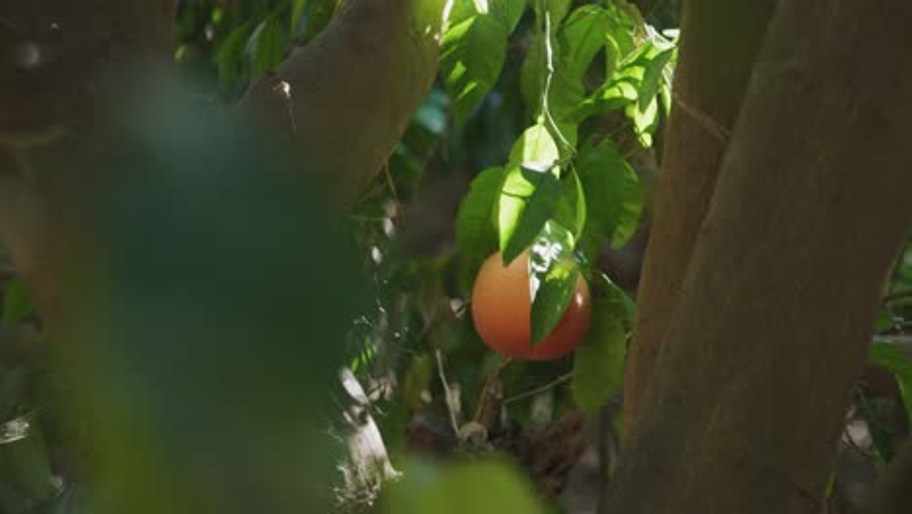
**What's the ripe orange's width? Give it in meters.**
0.08

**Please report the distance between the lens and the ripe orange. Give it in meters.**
1.42

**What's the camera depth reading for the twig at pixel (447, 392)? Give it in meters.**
1.64

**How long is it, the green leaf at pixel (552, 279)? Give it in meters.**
0.07

